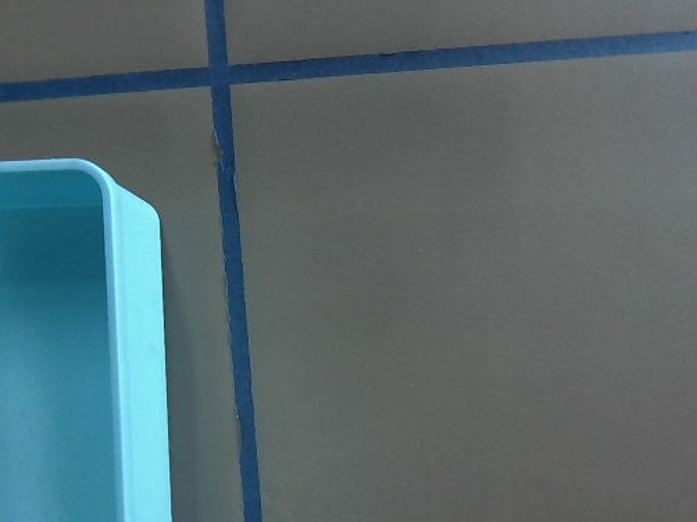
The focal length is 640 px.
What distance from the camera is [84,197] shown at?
0.320 m

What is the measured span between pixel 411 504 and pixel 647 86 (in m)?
0.260

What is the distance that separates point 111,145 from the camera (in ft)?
1.132

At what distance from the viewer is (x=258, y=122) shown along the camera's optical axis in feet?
1.140

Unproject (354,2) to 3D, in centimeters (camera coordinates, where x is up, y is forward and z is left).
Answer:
(13.8, 34.7, -0.3)

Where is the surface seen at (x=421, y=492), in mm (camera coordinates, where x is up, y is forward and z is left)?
(-128, 354, -40)

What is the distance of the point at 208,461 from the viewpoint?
350 millimetres

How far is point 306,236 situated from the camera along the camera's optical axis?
34.9 centimetres

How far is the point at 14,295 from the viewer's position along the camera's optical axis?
13.46 inches

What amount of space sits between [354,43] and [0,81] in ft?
0.630

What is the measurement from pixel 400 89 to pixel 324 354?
14.9 cm

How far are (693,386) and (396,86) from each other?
23.1 centimetres

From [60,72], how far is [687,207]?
0.346 m

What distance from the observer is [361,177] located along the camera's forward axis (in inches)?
13.76

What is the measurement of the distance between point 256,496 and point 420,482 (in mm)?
91

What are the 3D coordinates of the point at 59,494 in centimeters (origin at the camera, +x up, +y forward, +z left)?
(-12.9, 34.4, 16.0)

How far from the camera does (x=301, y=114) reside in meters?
0.348

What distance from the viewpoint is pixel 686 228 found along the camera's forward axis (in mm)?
355
